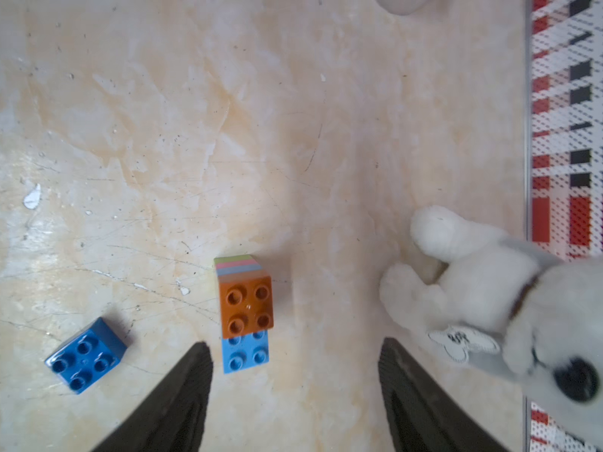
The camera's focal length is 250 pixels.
- depth check: the spot at pixel (98, 165) beyond the spot at pixel (429, 368)? True or false?
- false
- The spot at pixel (6, 111) closer than 30 cm to the lens? True or false?
- true
- What depth does the camera see the spot at pixel (51, 274) at? A rough figure will do.
- Along the camera's viewing axis, the spot at pixel (51, 274) is 18 cm out.
- What is the Euclidean distance between the spot at pixel (6, 111) and the spot at pixel (429, 368)? A rough figure will do.
- The spot at pixel (429, 368) lies at a distance from the spot at pixel (6, 111) of about 46 cm.
- Give me the range from the camera to the spot at pixel (209, 145). A rough figure will do.
- Relative to the camera, the spot at pixel (209, 145) sits at a depth of 21 cm.
- Depth reading at the spot at pixel (81, 350)? A rough figure will do.
- In camera coordinates, the spot at pixel (81, 350) has a depth of 17 cm.
- What distance is there between the spot at pixel (119, 98) and the spot at pixel (51, 274)? A rough figure will do.
- From the spot at pixel (119, 98) to the spot at pixel (51, 274) it is 13 cm.
- Distance from the spot at pixel (209, 145) to the spot at pixel (81, 350)? A rough figure will do.
- The segment joining the spot at pixel (81, 350) and the spot at pixel (209, 145) has a length of 16 cm.
